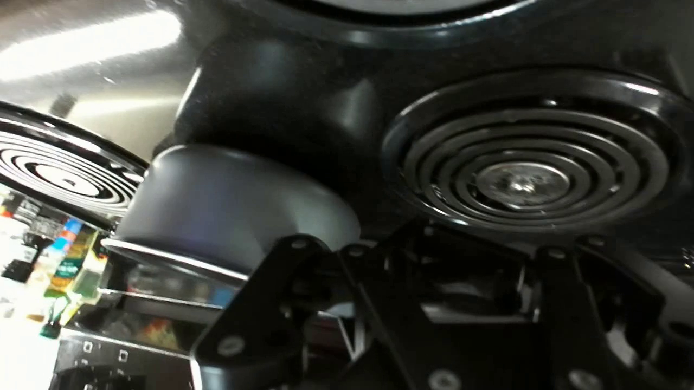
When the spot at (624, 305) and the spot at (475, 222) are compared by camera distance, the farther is the spot at (475, 222).
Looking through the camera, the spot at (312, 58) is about 20.8 centimeters away.
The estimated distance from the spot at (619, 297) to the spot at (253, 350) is 9.3 centimeters.
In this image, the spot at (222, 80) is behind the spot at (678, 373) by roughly 15.2 centimeters.
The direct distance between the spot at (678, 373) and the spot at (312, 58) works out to 18.8 centimeters.
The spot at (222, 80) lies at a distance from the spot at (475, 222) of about 21.1 centimeters.
